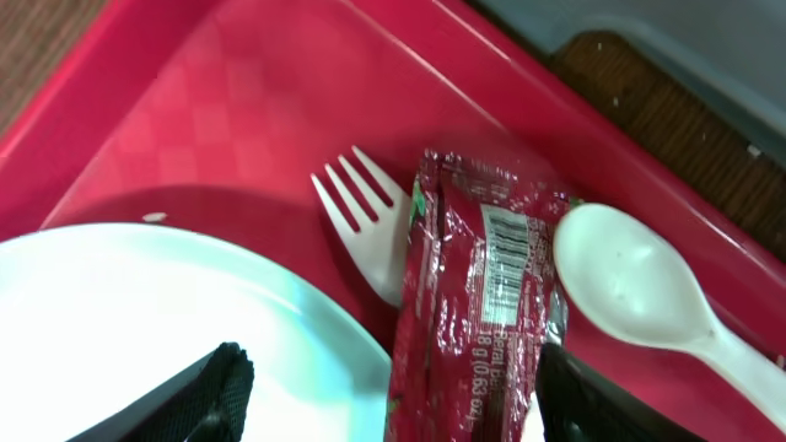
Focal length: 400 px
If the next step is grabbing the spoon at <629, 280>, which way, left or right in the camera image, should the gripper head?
right

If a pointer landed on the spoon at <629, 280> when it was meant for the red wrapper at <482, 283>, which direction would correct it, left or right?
left

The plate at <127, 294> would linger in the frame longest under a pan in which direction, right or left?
left

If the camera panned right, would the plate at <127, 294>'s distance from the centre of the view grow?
yes

